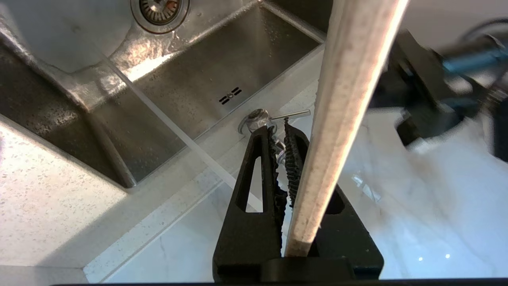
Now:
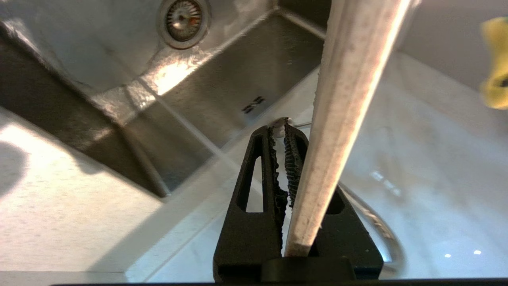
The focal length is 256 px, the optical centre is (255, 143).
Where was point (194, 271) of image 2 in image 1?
[161, 267]
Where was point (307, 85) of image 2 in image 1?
[287, 78]
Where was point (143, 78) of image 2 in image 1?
[115, 61]
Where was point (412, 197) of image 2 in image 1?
[387, 196]
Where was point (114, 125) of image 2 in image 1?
[80, 110]
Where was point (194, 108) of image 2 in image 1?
[168, 96]
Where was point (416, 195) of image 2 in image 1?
[391, 194]
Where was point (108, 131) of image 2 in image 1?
[72, 116]
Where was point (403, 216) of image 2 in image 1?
[376, 214]
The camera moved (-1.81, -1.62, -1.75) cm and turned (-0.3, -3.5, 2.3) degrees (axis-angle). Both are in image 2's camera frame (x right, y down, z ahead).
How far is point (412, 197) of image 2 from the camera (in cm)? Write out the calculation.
Same point in image 1: (387, 196)
Lens distortion: small
Corrected for the turn = (387, 196) rotated by (0.3, 3.5, -2.3) degrees = (409, 191)
Disparity in y = 191 - 197 = -6 px, too small to triangulate
Depth ≈ 50.6 cm
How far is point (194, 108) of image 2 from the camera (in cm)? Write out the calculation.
Same point in image 1: (168, 96)
Lens distortion: small
Corrected for the turn = (168, 96) rotated by (0.3, 3.5, -2.3) degrees = (183, 99)
Disparity in x = 183 - 194 = -11 px
Pixels from centre = 183 - 255 = -72 px
Depth = (focal length · move right - pixels from centre · move ahead) / disparity = (256 · (-1.81) - (-72) · (-1.75)) / (-11) = (-463.36 - 126) / (-11) = -589.36 / (-11) = 53.6 cm
